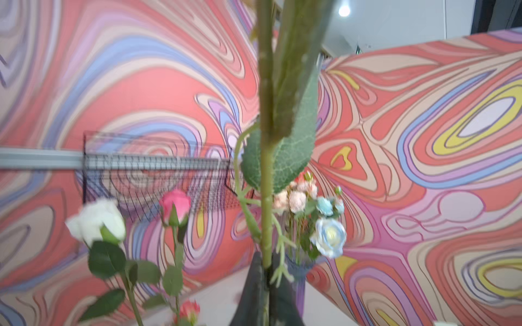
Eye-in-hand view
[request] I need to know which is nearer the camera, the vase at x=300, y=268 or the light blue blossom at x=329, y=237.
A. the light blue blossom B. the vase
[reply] A
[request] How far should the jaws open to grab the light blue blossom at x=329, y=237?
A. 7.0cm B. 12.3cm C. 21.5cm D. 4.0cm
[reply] A
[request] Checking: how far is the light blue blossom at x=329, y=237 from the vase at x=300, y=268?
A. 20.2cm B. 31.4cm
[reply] A
